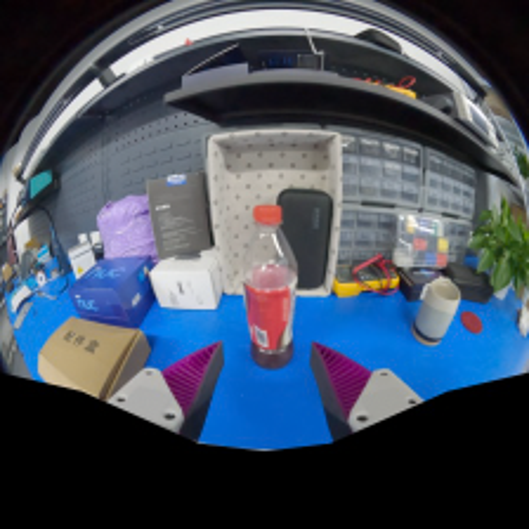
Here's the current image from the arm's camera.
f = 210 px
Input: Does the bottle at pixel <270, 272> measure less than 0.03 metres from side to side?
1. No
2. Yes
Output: 1.
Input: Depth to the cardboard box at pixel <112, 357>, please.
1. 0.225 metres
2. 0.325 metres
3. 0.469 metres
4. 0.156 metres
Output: 1.
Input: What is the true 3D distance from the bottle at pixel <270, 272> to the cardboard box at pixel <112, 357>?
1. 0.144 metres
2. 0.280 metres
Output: 2.
